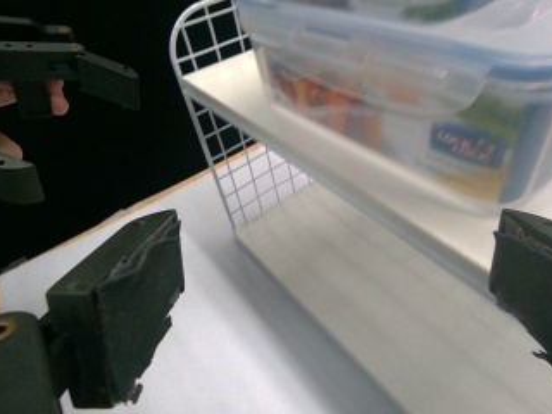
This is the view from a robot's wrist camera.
nearest to cam (the spot at 487,335|the spot at 181,226): The spot at 487,335.
the spot at 364,337 range from camera: 0.319 m.
the spot at 276,361 camera depth: 0.336 m.
